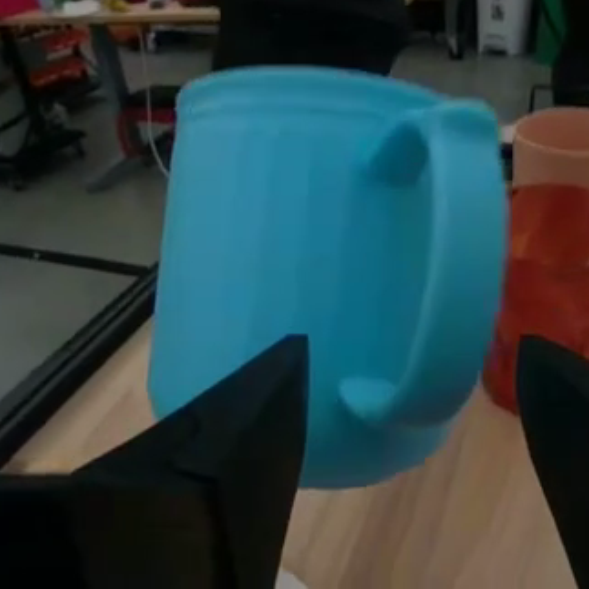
Q1. Report the distance the amber tumbler at 575,232 lies ahead of the fingertips along the gripper's heading. [m] Round it.
A1. 0.23

Q2. the light-blue mug at 336,225 relative to the jaws, all three axes please
[m] Round it. Use signs: + is right and down and forward.
A2. [-0.02, -0.02, 0.02]

Q3. Relative to the gripper, is the amber tumbler at 575,232 on the left?
A3. no

